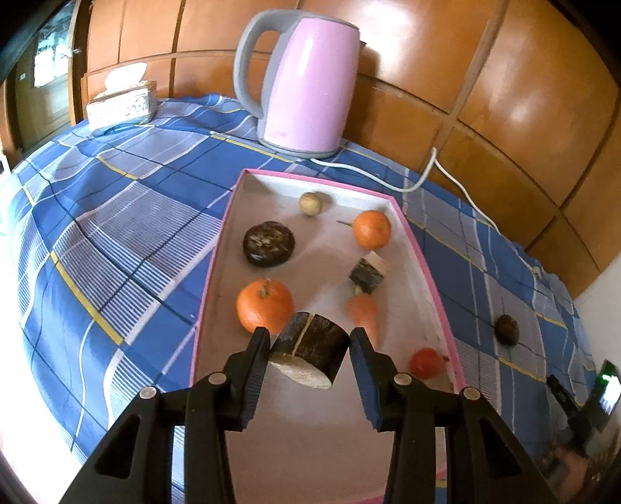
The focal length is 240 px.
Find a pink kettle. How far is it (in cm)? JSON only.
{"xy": [307, 81], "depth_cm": 25.8}
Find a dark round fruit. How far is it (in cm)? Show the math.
Pixel: (269, 243)
Opposite edges: (244, 254), (293, 234)
Apparent size = sqrt((293 - 244)^2 + (254 - 234)^2) = 53 px
Real size ≈ 4.4 cm
Distance = focal length * real size / apparent size = 240 * 4.4 / 53 = 19.9 cm
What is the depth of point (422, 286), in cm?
21.2
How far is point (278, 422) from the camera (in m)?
0.130
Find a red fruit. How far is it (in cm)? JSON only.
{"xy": [426, 363], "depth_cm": 15.7}
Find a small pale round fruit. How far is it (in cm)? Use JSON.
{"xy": [311, 202], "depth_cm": 24.5}
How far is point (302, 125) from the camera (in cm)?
30.8
